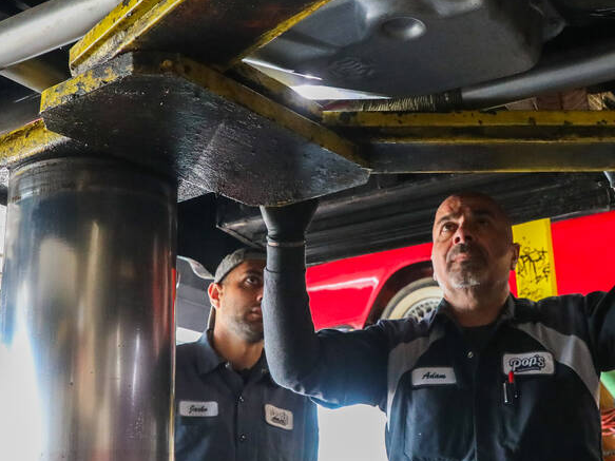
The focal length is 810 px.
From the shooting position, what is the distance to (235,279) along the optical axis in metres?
2.14

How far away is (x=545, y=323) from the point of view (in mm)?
1520

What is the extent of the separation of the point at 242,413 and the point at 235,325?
23 cm

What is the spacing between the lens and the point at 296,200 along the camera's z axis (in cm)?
114

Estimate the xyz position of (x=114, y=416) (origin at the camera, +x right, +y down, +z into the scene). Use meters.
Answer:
(-0.23, 0.22, 1.01)

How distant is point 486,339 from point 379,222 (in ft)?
2.82

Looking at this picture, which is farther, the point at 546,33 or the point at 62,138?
the point at 546,33

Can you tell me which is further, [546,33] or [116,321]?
[546,33]

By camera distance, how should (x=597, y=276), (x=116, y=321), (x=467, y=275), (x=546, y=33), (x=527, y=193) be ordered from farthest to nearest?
(x=597, y=276), (x=527, y=193), (x=467, y=275), (x=546, y=33), (x=116, y=321)

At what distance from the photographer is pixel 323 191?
3.66ft

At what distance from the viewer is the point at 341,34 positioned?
4.05 feet

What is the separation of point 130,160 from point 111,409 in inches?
12.3

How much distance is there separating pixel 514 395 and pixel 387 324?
0.35 metres

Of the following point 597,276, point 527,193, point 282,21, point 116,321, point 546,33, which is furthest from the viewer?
point 597,276

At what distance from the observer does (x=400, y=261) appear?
387cm

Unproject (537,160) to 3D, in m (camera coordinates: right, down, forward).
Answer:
(0.31, -0.09, 1.08)

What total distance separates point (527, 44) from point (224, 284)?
46.1 inches

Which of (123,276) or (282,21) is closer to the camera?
(282,21)

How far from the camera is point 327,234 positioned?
2465 mm

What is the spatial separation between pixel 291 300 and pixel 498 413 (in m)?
0.42

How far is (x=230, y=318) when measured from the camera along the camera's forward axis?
2.14 meters

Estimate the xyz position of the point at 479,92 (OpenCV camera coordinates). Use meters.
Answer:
(0.30, -0.24, 1.41)

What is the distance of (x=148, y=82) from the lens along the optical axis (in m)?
0.82
